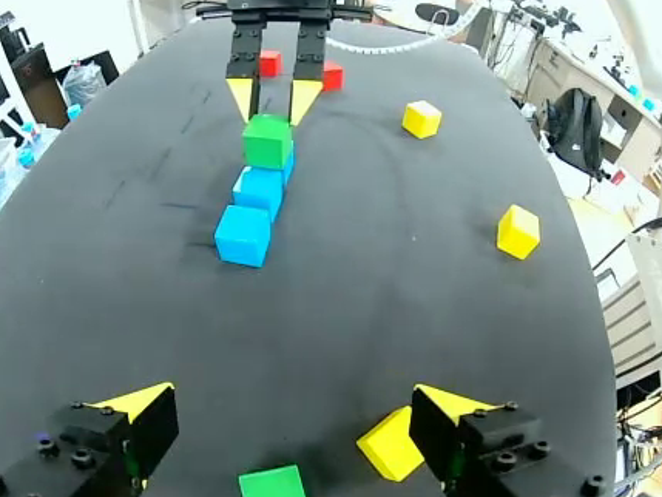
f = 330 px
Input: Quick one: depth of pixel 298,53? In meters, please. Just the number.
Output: 0.211
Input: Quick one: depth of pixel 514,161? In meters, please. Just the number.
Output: 0.354
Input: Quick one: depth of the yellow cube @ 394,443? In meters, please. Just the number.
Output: 0.143
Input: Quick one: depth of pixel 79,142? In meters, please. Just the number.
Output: 0.308
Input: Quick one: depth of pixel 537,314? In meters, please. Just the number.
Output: 0.231
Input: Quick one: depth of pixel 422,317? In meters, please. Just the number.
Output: 0.220
